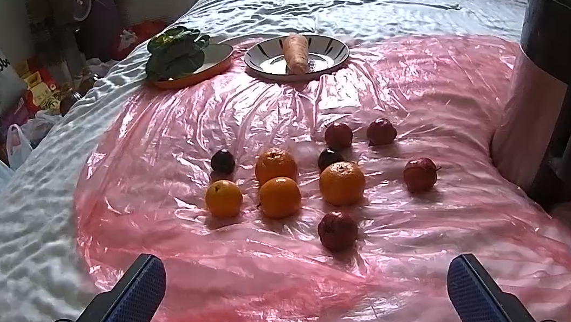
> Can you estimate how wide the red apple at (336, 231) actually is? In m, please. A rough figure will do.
0.03 metres
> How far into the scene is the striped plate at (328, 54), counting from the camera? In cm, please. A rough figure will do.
64 centimetres
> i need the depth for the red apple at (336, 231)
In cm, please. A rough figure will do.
27 centimetres
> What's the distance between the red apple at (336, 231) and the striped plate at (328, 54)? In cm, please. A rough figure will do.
46 centimetres
